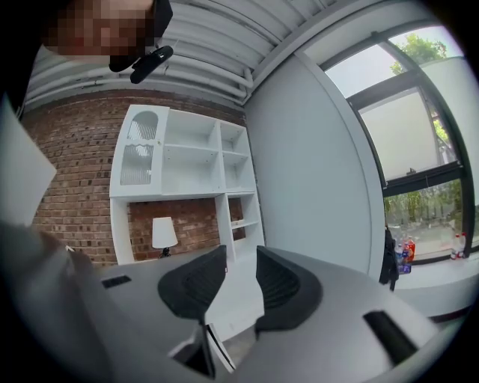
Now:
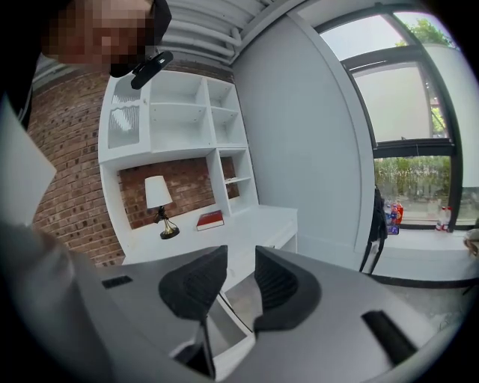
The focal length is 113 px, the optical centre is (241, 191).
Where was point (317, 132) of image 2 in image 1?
[326, 177]
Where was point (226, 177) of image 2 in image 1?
[233, 219]
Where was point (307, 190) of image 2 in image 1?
[315, 235]
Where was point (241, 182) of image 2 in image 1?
[248, 226]
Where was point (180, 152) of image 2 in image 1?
[190, 195]
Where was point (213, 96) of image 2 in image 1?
[225, 137]
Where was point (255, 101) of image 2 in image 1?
[265, 143]
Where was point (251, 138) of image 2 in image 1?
[260, 179]
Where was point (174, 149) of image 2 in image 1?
[184, 193]
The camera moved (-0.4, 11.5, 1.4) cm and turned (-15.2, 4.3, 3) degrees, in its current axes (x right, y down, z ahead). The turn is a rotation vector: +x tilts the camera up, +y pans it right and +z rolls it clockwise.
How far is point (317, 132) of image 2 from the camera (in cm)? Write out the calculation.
In image 1: (326, 177)
Lens distortion: too large to triangulate
Estimated depth ≈ 71.1 cm
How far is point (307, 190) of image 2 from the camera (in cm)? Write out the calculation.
In image 1: (315, 235)
Lens distortion: too large to triangulate
Estimated depth ≈ 89.2 cm
